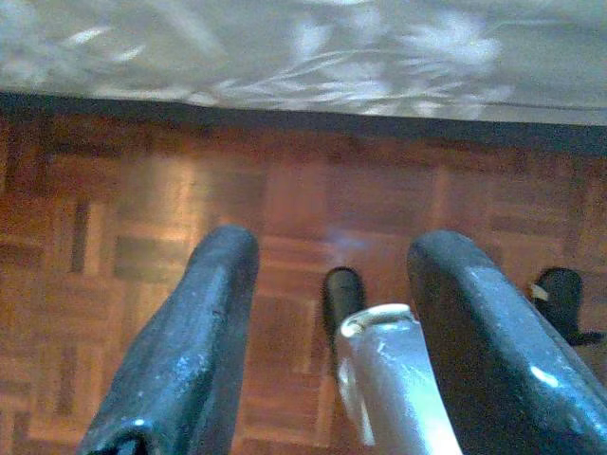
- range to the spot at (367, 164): 63.0 cm.
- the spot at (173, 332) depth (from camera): 6.0 cm.
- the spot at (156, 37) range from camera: 30.7 cm.
